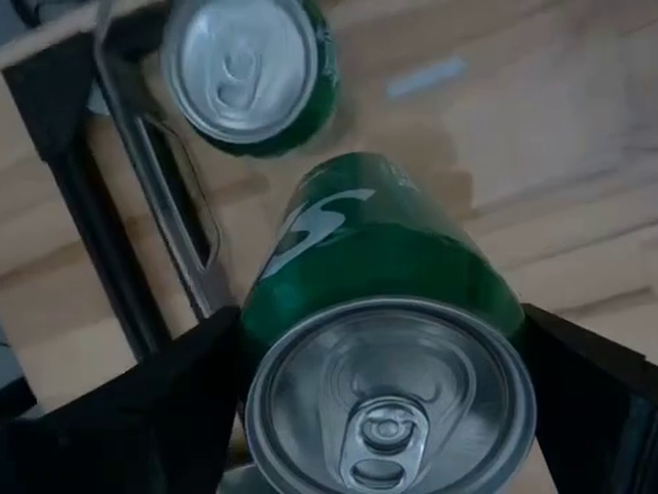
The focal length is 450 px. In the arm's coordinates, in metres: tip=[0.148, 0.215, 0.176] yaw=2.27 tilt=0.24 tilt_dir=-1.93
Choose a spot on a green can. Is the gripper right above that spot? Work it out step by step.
Green can: at (384, 280)
Spot straight below the gripper: (366, 328)
Error right in the image ~ 0.004 m
Error up in the image ~ 0.019 m
Image right, in the arm's axes = (cos(yaw), sin(yaw)) = (cos(2.27), sin(2.27)) = (-0.644, 0.765)
Image up, in the arm's axes = (-sin(yaw), cos(yaw)) = (-0.765, -0.644)
Move = error right * image right + error up * image up = 0.004 * (-0.644, 0.765) + 0.019 * (-0.765, -0.644) = (-0.017, -0.009) m
Target = tip + move = (0.148, 0.215) + (-0.017, -0.009) = (0.131, 0.206) m
Distance to move = sqrt((-0.017)**2 + (-0.009)**2) = 0.019 m
Lined up (within 0.02 m)? 0.019 < 0.02, so yes
